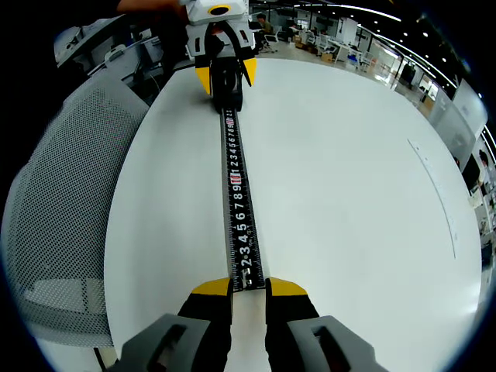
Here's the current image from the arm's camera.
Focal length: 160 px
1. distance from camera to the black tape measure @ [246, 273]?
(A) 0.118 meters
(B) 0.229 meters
(A) 0.118 meters
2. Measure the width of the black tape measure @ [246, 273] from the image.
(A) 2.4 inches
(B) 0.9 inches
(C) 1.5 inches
(B) 0.9 inches
